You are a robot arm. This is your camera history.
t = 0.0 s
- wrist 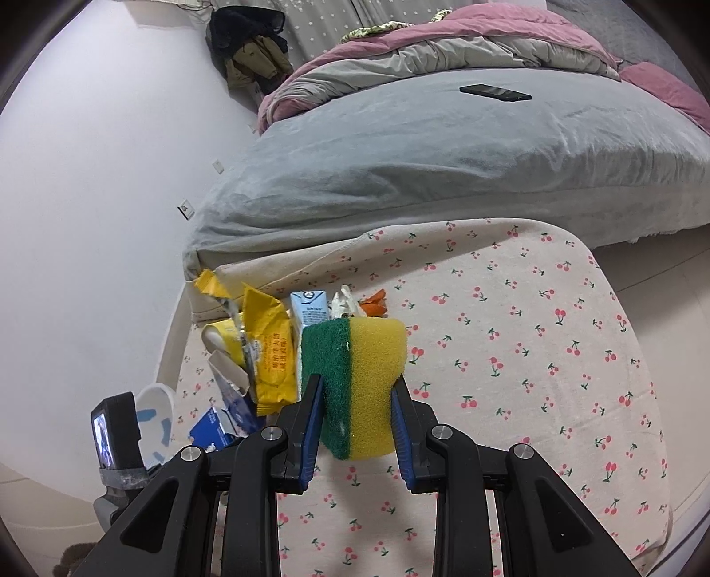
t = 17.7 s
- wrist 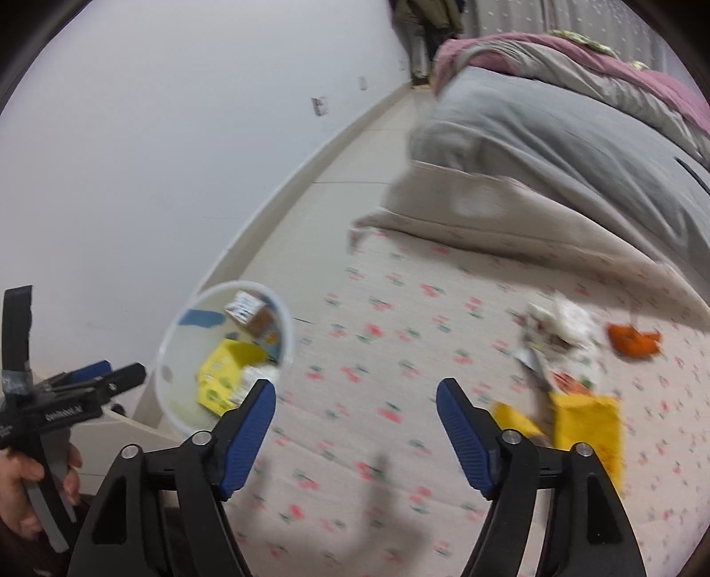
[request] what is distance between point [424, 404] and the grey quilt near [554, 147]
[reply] 0.247 m
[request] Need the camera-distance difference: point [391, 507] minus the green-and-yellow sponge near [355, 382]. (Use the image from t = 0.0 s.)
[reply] 0.086 m
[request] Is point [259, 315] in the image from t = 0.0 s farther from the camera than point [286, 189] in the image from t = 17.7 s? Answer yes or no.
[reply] no
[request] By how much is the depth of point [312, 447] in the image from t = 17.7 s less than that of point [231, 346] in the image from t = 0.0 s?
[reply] 0.075 m
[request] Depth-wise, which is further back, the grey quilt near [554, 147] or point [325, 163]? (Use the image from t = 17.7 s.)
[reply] point [325, 163]
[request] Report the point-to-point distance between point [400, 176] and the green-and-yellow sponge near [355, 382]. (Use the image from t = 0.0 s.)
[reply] 0.260 m
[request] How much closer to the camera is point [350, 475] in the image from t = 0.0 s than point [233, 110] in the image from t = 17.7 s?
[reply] 0.385 m
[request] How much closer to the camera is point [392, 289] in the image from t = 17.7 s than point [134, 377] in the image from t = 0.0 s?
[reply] 0.437 m
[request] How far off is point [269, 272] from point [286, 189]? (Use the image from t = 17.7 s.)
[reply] 0.357 m
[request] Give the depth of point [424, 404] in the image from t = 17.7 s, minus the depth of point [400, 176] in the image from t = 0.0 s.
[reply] -0.099 m
